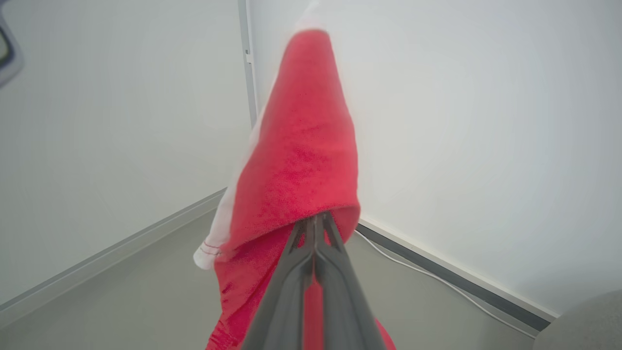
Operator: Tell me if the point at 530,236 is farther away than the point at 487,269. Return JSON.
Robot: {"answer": false}
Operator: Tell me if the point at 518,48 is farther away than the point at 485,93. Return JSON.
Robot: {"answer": false}
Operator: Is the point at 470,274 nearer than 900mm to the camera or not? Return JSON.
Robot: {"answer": true}
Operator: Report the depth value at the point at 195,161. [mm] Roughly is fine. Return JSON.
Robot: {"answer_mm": 740}
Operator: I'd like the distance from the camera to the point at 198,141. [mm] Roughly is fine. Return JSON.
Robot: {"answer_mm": 723}
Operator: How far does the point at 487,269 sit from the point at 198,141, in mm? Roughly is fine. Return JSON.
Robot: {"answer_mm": 883}
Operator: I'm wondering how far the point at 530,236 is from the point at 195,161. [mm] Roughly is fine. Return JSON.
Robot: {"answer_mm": 894}
